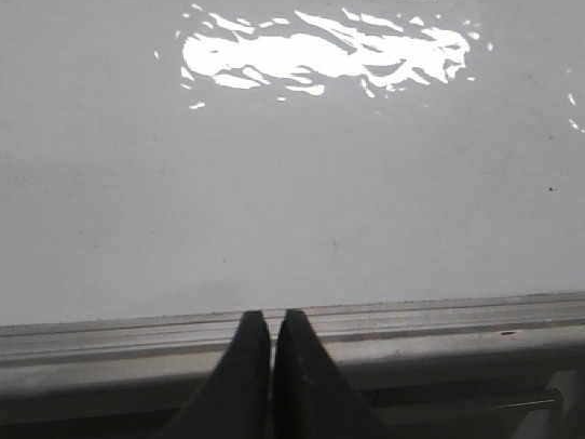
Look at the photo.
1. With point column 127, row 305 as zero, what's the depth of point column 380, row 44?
2.9 centimeters
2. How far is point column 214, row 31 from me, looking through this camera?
18.2 centimeters
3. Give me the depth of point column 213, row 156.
17.7 centimeters
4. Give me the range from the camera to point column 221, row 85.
18.0 centimeters
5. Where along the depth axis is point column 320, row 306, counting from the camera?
17.7 centimeters
